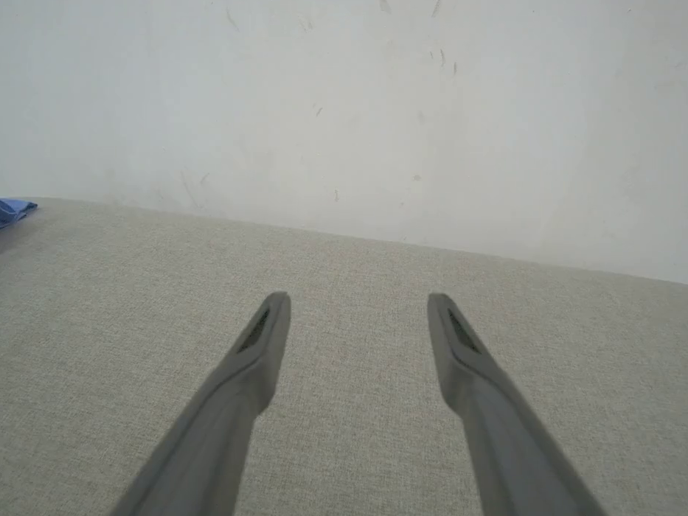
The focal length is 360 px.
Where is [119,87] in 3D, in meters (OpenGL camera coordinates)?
(-0.346, 0.263, -0.591)

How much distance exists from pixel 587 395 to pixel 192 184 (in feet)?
2.092

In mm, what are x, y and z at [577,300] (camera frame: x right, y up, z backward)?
(244, -44, -361)

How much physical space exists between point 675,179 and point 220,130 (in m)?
0.662

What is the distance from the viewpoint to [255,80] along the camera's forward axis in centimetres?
53.8

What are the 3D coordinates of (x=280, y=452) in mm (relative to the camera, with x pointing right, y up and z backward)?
(-38, -117, -213)

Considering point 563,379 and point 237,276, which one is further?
point 237,276

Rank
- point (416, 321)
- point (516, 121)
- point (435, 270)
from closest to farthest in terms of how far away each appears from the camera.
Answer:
point (416, 321) < point (435, 270) < point (516, 121)

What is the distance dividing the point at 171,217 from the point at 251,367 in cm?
48.3

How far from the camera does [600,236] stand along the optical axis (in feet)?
1.742

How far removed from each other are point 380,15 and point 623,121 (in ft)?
1.109

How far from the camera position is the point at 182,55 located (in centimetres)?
54.3

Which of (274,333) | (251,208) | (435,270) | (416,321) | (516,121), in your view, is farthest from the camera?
(251,208)

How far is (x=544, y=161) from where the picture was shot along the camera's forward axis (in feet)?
1.645

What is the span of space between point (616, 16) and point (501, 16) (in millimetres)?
129

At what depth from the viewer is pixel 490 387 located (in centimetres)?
7.4

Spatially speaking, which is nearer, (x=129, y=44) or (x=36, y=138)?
(x=129, y=44)

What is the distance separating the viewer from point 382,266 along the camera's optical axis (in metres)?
0.400

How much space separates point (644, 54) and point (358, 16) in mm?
348

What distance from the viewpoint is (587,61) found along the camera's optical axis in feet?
1.424

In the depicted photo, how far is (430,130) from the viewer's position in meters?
0.517

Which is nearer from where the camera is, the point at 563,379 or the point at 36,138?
the point at 563,379

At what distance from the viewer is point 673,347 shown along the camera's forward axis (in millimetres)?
306
